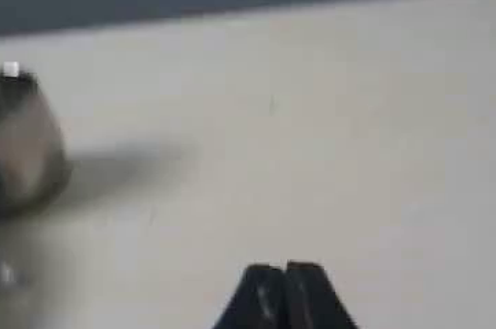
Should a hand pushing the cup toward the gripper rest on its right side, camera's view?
No

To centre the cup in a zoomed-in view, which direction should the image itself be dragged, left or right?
Right

